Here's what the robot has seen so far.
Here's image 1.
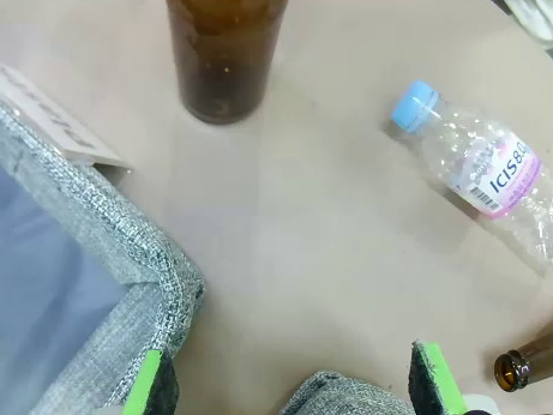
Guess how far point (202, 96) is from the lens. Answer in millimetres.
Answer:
239 millimetres
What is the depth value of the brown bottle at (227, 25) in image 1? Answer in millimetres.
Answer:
170 millimetres
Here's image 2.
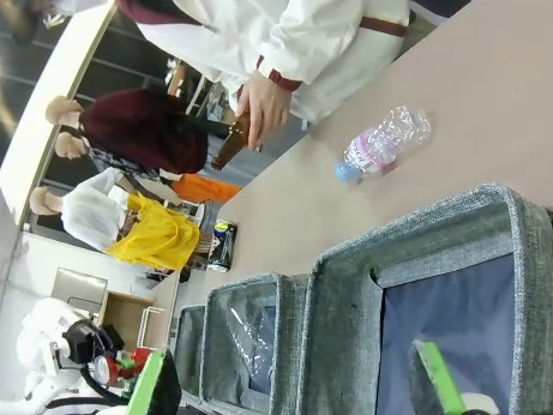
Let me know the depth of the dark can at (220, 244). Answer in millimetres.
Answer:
1119 millimetres
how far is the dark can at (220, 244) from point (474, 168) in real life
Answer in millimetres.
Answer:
784 millimetres
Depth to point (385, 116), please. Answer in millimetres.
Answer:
631 millimetres
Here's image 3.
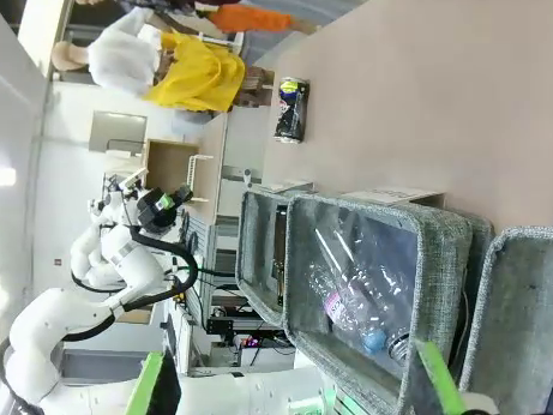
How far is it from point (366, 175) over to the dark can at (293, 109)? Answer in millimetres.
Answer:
293 millimetres
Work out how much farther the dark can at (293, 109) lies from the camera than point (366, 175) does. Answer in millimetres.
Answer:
230 millimetres
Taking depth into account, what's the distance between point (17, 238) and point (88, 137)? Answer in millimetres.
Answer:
1756 millimetres
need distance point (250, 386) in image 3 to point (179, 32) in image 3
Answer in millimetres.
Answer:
2255 millimetres
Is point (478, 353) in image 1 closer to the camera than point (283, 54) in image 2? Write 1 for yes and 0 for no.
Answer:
1
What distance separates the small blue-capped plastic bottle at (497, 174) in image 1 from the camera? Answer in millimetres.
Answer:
239 millimetres
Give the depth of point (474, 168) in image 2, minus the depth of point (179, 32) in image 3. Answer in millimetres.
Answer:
-2097 millimetres
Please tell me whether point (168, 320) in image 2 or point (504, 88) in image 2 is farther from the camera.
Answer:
point (168, 320) in image 2
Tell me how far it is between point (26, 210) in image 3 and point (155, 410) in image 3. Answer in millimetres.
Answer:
5565 millimetres
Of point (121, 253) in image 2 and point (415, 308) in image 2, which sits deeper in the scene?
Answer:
point (121, 253) in image 2
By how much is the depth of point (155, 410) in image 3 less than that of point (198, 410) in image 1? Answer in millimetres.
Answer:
123 millimetres
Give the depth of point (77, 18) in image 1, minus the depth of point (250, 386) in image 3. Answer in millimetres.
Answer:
-660 millimetres
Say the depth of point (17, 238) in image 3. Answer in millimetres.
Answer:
4399 millimetres
